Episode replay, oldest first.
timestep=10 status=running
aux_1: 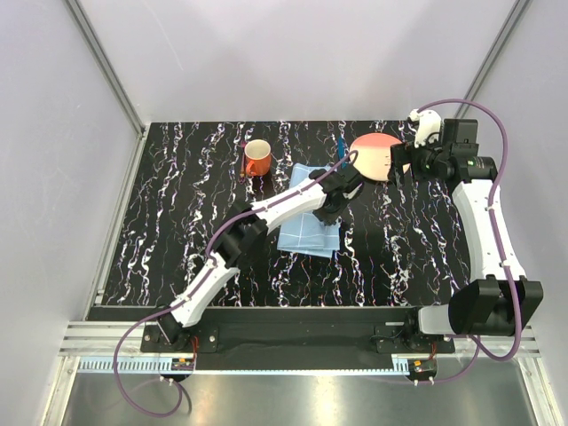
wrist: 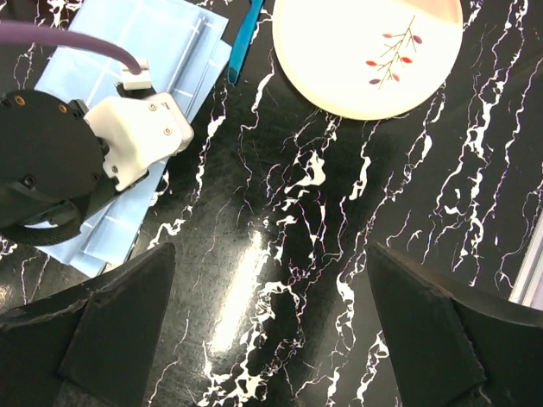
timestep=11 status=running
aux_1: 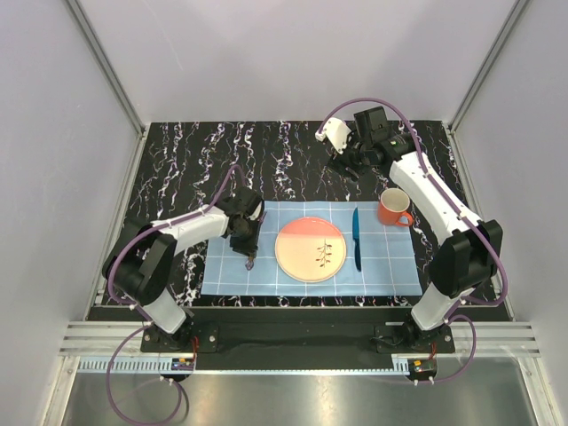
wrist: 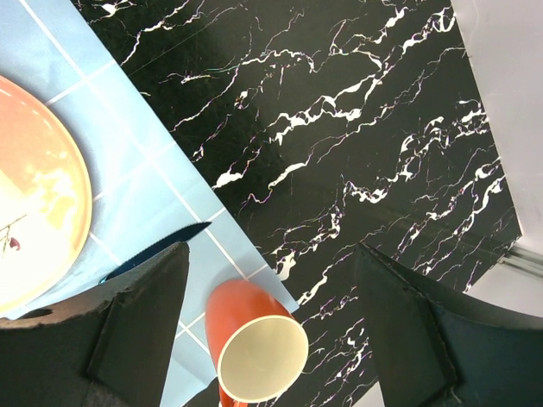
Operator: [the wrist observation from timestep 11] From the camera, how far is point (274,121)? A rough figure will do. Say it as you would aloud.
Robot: Three hundred fifty-one millimetres
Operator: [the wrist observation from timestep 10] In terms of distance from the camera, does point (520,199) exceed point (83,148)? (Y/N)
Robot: Y
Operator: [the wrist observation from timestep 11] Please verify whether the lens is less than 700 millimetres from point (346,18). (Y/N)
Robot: Y
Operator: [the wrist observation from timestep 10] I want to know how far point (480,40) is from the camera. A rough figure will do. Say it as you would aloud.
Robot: Three hundred eighty-three millimetres
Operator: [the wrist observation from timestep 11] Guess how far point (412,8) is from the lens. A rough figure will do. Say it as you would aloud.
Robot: Three hundred eighty-five millimetres
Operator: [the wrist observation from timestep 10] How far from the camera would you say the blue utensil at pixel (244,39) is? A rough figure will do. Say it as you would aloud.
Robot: Three hundred eighty-five millimetres
